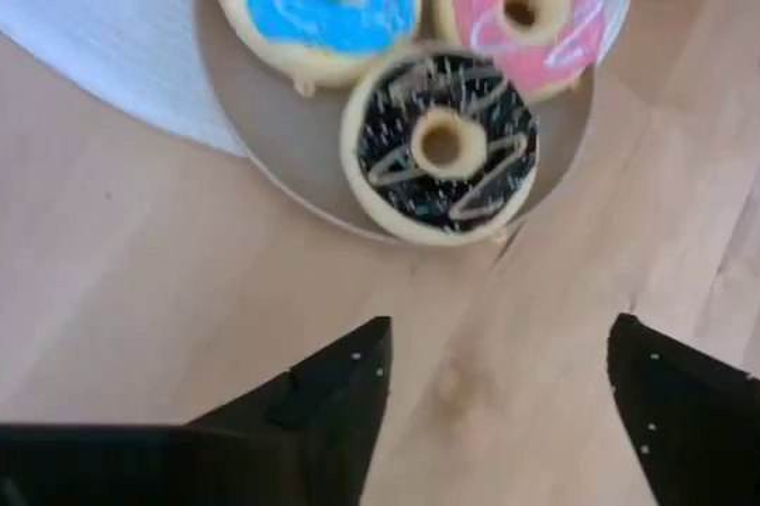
1. which way to nudge the arm for the pink donut at (543, 63), left or right
1: left 2: right
2
2. sideways offset the light blue donut at (352, 27) vs gripper
1: right by 5 cm 2: left by 5 cm
2
3. In the wrist-mounted camera's picture, how far above or below the tool's aim does the light blue donut at (352, 27) appear?
1: up by 8 cm 2: down by 8 cm
1
